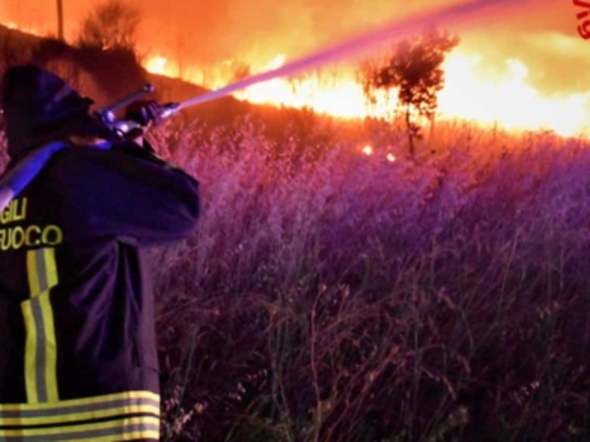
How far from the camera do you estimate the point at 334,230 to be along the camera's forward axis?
17.6 ft

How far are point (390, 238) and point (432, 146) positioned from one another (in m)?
2.32

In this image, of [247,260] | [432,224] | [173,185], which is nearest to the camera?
[173,185]

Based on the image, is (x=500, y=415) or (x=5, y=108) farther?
(x=500, y=415)

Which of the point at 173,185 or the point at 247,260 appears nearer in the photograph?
the point at 173,185

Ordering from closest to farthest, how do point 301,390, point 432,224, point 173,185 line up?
point 173,185
point 301,390
point 432,224

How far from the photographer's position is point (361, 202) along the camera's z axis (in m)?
5.77

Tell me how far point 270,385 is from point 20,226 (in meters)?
1.89

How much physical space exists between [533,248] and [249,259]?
1.74 metres

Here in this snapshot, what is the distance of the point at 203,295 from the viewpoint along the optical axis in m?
4.30

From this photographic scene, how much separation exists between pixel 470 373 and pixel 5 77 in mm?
2812

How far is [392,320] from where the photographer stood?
434 centimetres

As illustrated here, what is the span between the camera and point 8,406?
217 centimetres

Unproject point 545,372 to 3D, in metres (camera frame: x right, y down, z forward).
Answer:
(1.19, 0.72, 4.47)

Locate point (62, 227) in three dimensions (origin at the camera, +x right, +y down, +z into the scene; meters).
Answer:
(-0.56, 0.02, 2.18)

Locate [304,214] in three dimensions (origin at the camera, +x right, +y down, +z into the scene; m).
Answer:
(0.05, -0.04, 5.06)

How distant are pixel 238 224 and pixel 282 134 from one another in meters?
4.00

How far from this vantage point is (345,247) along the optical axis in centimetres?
523

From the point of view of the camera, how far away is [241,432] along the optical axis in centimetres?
364

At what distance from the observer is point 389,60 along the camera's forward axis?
9174 mm

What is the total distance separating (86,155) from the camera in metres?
2.18

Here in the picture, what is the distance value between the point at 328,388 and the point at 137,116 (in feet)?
6.55

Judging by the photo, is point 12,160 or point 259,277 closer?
point 12,160
